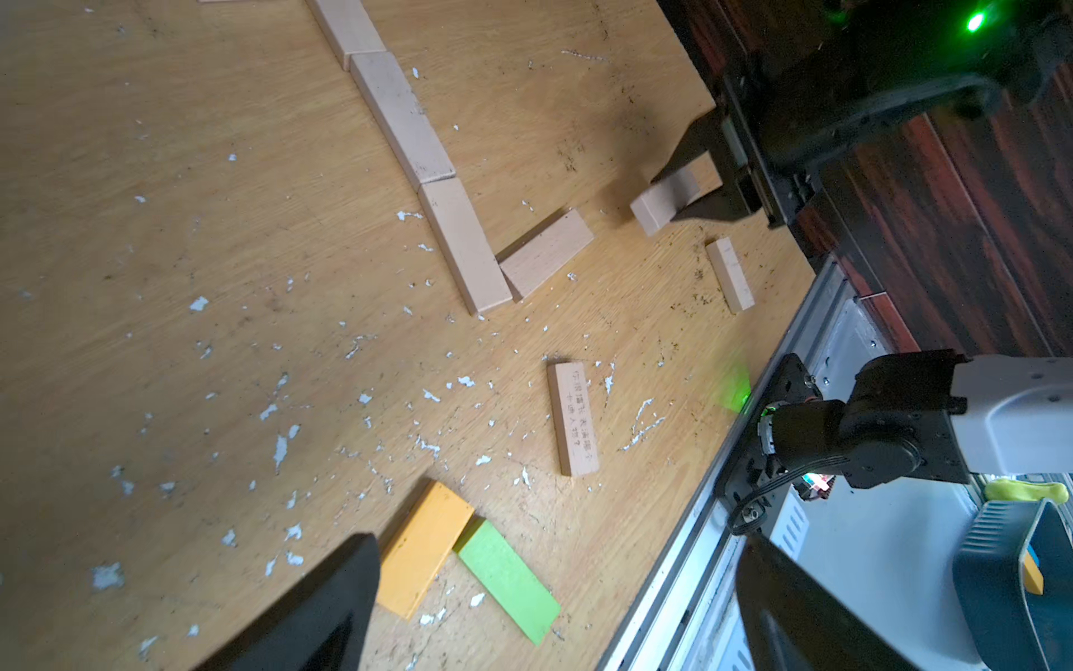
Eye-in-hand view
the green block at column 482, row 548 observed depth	22.4 cm
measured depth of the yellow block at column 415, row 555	20.5 cm
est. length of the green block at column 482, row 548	8.0 cm
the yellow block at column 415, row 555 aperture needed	3.0 cm
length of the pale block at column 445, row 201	8.9 cm
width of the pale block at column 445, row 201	3.1 cm
